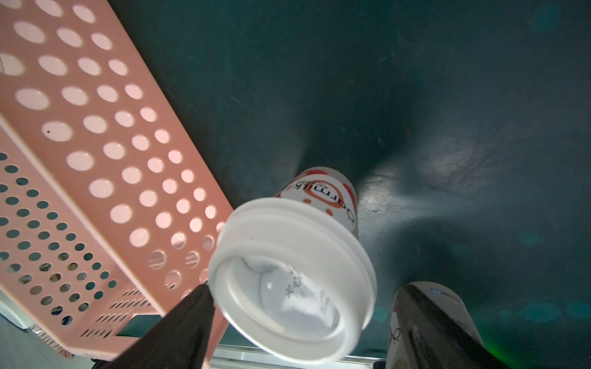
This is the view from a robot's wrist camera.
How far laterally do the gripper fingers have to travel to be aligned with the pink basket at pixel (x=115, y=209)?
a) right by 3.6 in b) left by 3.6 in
b)

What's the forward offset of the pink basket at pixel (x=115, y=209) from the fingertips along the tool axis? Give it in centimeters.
2.0 cm

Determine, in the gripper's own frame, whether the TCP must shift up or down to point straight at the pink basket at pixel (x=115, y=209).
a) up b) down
a)

